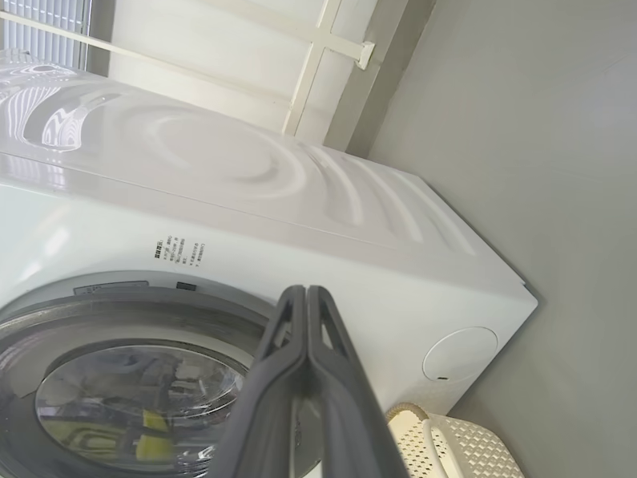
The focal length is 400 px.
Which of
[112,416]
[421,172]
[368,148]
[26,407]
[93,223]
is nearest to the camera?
[93,223]

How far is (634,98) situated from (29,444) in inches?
31.58

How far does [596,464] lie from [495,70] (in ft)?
1.90

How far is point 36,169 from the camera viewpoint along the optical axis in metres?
0.33

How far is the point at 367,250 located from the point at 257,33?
0.79 meters

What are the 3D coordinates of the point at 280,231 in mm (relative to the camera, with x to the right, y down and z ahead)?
(-37, -7, 390)

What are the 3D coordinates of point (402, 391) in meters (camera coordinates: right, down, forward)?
(0.110, 0.201, 0.524)

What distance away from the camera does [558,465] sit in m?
0.44

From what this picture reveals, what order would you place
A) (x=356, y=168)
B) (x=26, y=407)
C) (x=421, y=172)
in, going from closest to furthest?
(x=26, y=407), (x=356, y=168), (x=421, y=172)

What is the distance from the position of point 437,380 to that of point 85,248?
17.54 inches

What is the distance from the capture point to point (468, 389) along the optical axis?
0.55 meters

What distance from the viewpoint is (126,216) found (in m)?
0.33

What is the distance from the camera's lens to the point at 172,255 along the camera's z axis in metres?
0.36

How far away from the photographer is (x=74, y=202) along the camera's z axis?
0.32 m

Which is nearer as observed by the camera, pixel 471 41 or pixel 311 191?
pixel 311 191

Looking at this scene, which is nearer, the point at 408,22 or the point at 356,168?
the point at 356,168

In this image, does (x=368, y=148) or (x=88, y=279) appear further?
(x=368, y=148)

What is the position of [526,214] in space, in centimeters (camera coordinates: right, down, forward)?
(28.7, -3.4, 55.6)

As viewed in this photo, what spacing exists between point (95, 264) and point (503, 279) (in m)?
0.45

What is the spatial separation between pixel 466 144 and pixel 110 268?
0.61 metres

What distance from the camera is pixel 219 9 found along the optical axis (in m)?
0.93

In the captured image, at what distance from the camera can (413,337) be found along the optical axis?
47.3cm

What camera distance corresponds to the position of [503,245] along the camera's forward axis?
58.1 centimetres
